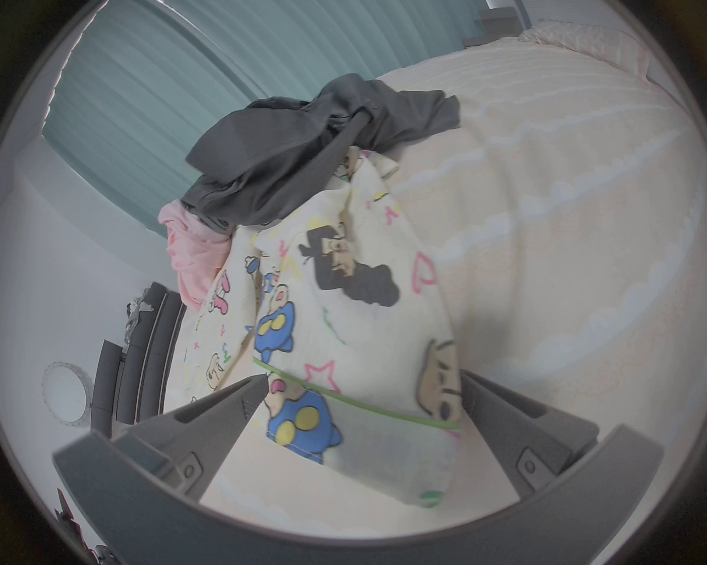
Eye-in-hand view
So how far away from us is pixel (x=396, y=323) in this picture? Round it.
8 cm.
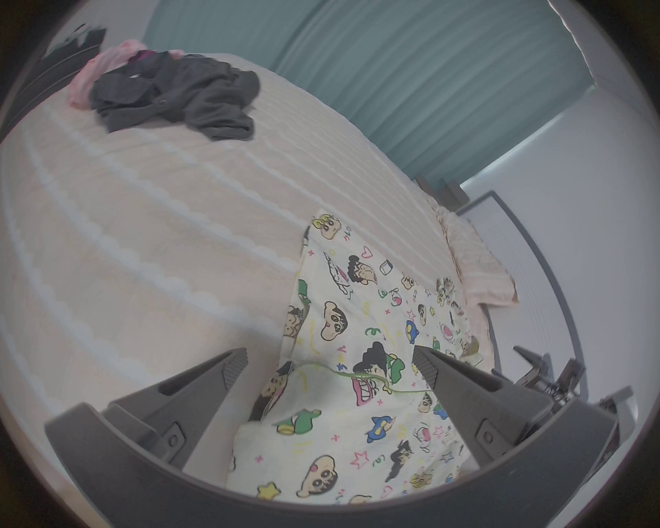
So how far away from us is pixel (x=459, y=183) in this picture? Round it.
134 cm.
